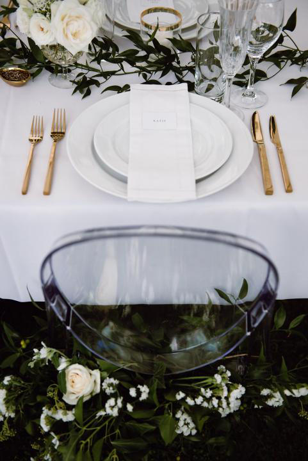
Could you tell me how far apart the folded white linen napkin at pixel 161,145 and the gold butter knife at pixel 262,153 really are?
A) 16.6 centimetres
B) 23.3 centimetres

A) 16.6 centimetres

closer one? the gold butter knife at pixel 262,153 / the gold-rimmed glass at pixel 162,22
A) the gold butter knife
B) the gold-rimmed glass

A) the gold butter knife

Need depth of the gold dinner fork at pixel 56,138 from the camera.
A) 111.3 centimetres
B) 688.5 centimetres
C) 375.0 centimetres
D) 204.3 centimetres

A) 111.3 centimetres

Find the distance between the round white dinner plate at pixel 120,187 and the camera.
A) 56.2 centimetres
B) 101.4 centimetres
C) 31.1 centimetres
D) 17.2 centimetres

B) 101.4 centimetres

Tell me the distance from the camera to the folded white linen napkin at pixel 161,145.
A) 107.0 centimetres
B) 56.3 centimetres
C) 29.7 centimetres

A) 107.0 centimetres

